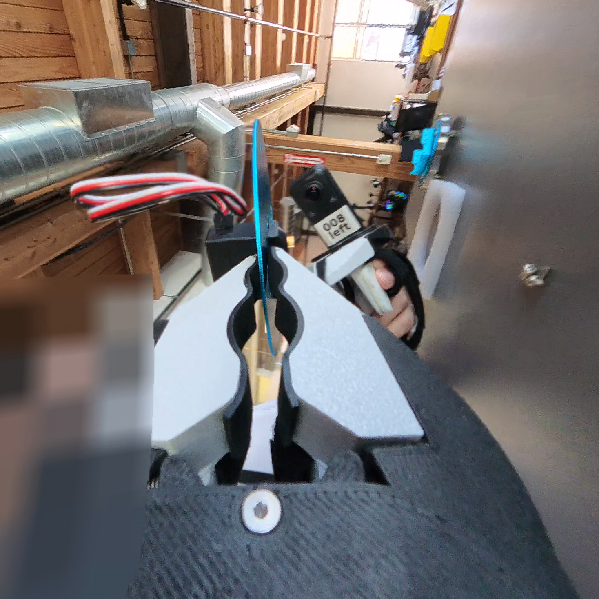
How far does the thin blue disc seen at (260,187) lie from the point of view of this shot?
Close to 13.0 centimetres.
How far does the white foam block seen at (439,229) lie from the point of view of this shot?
Close to 34.6 centimetres.
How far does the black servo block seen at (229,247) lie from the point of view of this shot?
Close to 16.1 centimetres.
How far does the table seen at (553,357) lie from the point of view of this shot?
Close to 16.2 centimetres.
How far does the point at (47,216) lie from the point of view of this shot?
Close to 168.7 centimetres.
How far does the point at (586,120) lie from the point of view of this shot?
Close to 16.8 centimetres.
